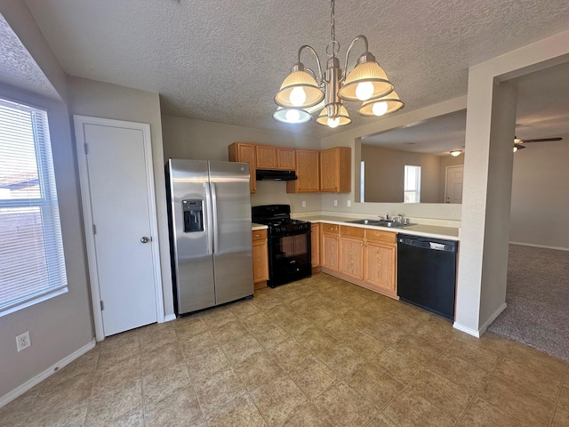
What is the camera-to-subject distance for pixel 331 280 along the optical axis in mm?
3750

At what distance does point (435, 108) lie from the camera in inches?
120

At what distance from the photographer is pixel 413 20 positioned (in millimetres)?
1560

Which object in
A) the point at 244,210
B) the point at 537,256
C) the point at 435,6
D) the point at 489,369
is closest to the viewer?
the point at 435,6

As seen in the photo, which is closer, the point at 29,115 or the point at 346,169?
the point at 29,115

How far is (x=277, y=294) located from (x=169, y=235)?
1.64m

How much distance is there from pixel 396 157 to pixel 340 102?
593 cm

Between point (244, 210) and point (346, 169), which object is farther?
point (346, 169)

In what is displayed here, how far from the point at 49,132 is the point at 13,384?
197cm

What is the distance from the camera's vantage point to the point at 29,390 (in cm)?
177

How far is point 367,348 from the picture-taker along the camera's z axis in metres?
2.13

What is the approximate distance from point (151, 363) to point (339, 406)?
5.19 ft

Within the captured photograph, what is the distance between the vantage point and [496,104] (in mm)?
2123

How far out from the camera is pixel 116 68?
6.75ft

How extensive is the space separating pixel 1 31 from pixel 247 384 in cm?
255

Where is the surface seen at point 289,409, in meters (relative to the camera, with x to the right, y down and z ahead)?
(0.03, 1.30, 1.54)

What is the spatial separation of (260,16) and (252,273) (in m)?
2.71

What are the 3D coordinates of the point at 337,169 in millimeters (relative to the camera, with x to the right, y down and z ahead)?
(943, -785, 4168)

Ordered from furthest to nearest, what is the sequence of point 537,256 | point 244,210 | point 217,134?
1. point 537,256
2. point 217,134
3. point 244,210

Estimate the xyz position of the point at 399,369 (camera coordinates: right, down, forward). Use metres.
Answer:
(0.92, 1.24, 1.86)

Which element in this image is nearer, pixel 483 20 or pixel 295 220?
pixel 483 20

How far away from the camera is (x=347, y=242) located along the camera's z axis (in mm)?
3619

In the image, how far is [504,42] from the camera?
181 centimetres
